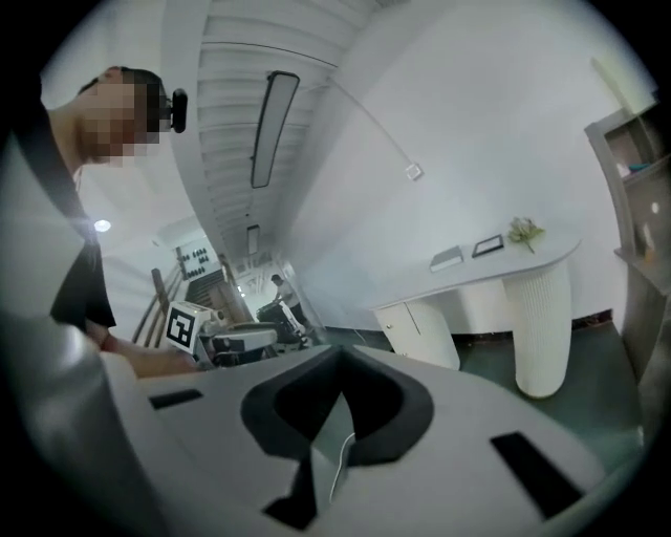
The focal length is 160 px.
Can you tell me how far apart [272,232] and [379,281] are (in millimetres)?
2823

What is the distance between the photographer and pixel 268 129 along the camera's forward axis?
0.960 metres

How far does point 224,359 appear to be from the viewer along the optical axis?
0.692 feet

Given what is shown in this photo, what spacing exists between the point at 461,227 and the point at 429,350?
2.562ft

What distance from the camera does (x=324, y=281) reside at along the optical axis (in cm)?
244.7

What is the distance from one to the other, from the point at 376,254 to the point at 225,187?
2.005m

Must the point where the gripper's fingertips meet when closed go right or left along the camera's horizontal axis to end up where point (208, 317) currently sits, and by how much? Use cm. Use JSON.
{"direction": "left", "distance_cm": 23.3}

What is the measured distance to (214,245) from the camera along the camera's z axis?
8.082ft

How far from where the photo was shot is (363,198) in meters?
1.338

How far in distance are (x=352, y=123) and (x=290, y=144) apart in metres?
0.912

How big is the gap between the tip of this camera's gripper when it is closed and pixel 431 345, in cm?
96.6

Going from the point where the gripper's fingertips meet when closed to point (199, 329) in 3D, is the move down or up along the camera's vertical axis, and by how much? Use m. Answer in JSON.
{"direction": "down", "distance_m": 0.050}

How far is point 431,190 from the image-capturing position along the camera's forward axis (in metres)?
0.887

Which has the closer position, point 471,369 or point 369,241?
point 471,369

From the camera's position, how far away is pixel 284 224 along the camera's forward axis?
109.44 inches

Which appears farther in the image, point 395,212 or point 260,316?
point 260,316

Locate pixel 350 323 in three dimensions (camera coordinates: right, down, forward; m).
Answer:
(0.178, 0.862, 2.360)

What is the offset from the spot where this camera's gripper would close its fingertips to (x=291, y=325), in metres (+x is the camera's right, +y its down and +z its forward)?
(-1.057, 1.257, 3.273)

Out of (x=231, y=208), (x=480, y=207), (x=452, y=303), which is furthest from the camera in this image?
(x=231, y=208)

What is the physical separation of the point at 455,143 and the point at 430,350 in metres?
1.230

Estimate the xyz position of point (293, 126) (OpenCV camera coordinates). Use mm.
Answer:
(-504, -1548, 1358)

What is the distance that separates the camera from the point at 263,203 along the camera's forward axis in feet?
7.856

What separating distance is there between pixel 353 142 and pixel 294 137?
34.54 inches

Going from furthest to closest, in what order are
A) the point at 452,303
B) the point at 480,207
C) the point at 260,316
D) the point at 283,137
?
the point at 260,316 > the point at 283,137 > the point at 452,303 > the point at 480,207

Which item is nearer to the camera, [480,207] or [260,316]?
[480,207]

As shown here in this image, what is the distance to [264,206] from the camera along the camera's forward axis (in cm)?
245.9

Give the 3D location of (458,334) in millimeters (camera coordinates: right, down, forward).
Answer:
(1029, 572, 1117)
